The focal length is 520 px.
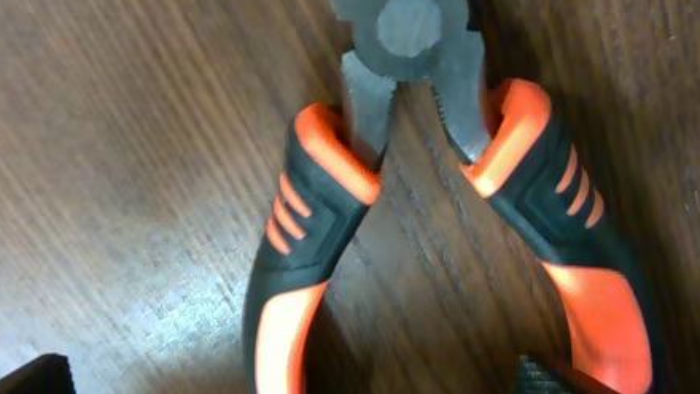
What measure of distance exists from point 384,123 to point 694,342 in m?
0.088

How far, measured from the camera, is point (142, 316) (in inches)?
4.67

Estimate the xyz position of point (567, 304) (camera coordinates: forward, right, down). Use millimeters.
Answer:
(96, 38, 19)

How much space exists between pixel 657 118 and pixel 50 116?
0.366 ft

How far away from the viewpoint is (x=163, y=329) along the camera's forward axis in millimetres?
120

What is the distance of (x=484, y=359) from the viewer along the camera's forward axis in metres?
0.121

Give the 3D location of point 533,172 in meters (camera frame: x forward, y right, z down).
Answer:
(0.082, 0.028, -0.004)

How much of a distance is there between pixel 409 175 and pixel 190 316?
0.201ft

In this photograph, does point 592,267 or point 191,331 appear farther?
point 191,331

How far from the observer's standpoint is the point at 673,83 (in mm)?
91

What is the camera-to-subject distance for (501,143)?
0.081 meters

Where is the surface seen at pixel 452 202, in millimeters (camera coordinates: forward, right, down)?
(103, 19, 1)

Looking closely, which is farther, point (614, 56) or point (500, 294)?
point (500, 294)

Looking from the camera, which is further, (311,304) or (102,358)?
(102,358)

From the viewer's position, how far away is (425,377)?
12.4 cm

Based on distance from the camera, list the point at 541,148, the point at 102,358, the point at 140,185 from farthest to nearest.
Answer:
the point at 102,358, the point at 140,185, the point at 541,148

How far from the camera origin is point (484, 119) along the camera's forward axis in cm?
8.1

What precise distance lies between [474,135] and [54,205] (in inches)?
3.40

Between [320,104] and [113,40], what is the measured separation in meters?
0.039

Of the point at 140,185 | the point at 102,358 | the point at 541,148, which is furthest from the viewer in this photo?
the point at 102,358

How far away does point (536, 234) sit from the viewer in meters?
0.087

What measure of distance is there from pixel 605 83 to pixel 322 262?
5.7cm

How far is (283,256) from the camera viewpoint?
90 millimetres
